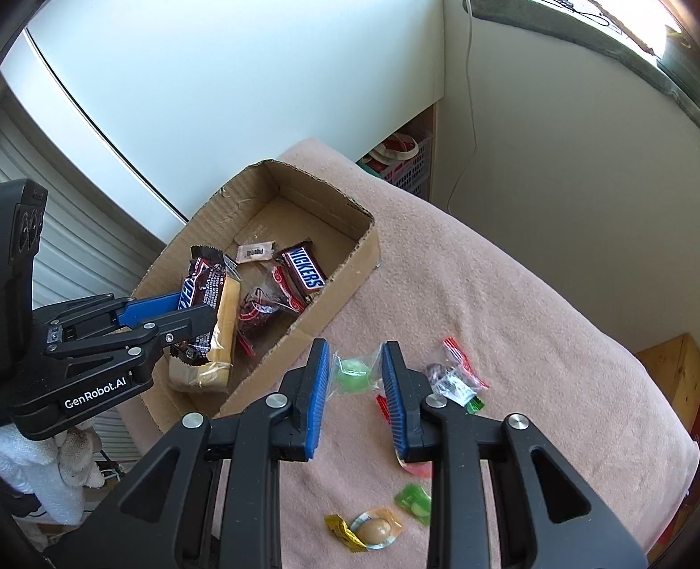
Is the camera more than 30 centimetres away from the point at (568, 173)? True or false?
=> True
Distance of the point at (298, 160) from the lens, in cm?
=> 32.9 centimetres
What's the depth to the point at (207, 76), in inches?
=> 8.0 inches
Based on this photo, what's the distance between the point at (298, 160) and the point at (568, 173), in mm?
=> 540 millimetres
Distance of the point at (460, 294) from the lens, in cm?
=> 22.9 centimetres
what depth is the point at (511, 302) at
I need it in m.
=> 0.217 metres
